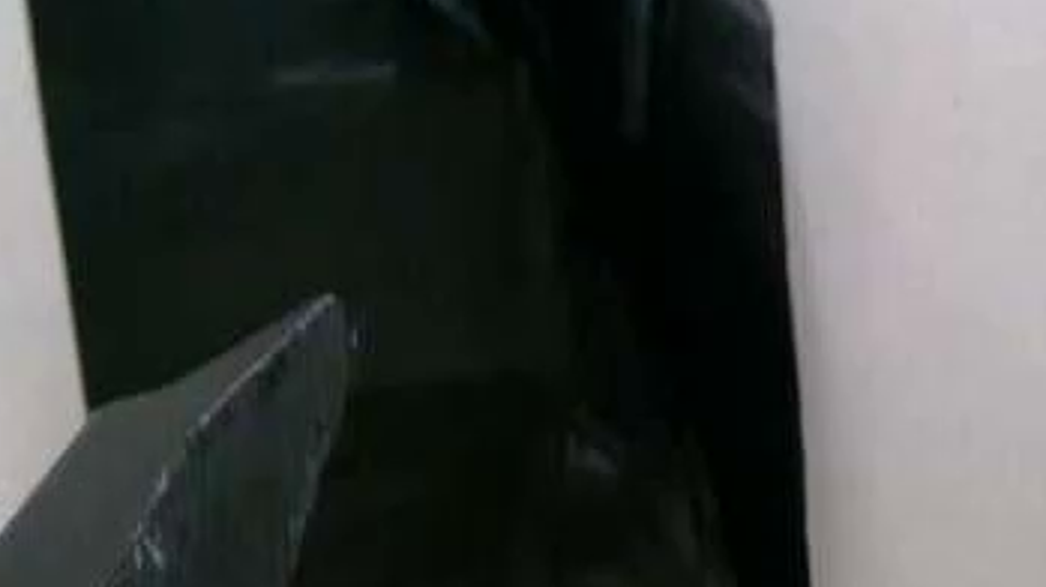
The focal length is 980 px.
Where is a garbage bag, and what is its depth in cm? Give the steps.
Pixel: (397, 43)
Edge pixels: (59, 209), (777, 157)
Size in the image = √((777 − 59)² + (209 − 157)²) = 720 px
Actual size ≈ 30.0 cm
Distance = focal length × actual size ÷ size in the image = 980 × 30.0 ÷ 720 = 40.8 cm
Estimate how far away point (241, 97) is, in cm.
41.0
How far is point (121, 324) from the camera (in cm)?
41.9
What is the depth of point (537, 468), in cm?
48.0
